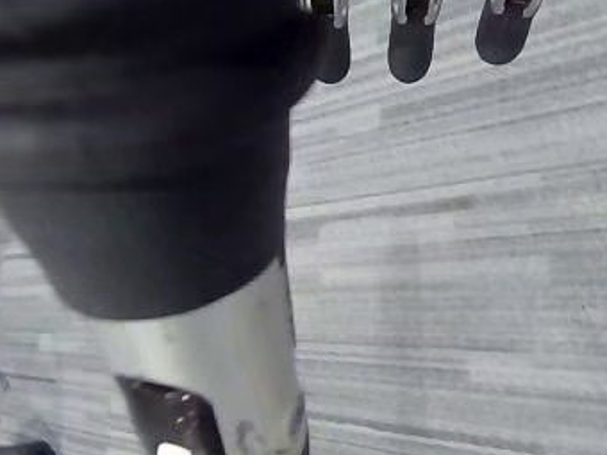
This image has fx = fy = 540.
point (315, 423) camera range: 73.5 centimeters
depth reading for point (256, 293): 6.7 centimeters
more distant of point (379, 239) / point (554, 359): point (379, 239)
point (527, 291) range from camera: 57.2 centimeters
